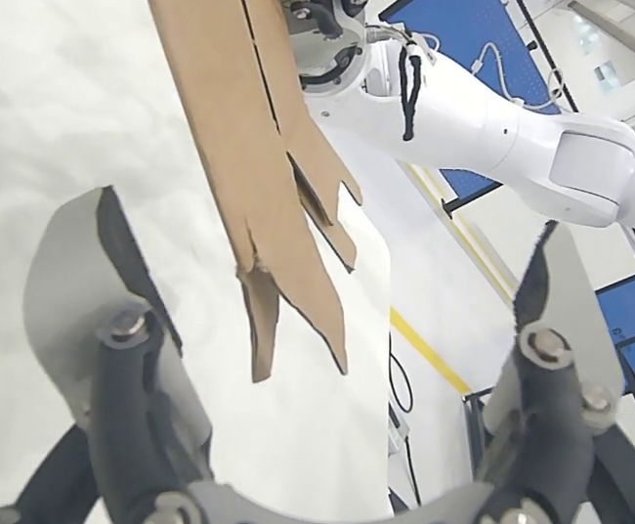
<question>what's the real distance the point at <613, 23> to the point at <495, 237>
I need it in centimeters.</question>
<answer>about 370.5 cm</answer>
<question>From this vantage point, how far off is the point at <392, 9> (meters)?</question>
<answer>about 2.668 m</answer>
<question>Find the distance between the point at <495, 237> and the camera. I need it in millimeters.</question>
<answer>about 3682 mm</answer>
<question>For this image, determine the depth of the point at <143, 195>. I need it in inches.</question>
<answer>about 14.6 in</answer>
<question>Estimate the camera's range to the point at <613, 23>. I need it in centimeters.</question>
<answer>about 510.5 cm</answer>
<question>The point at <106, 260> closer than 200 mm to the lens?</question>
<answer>yes</answer>
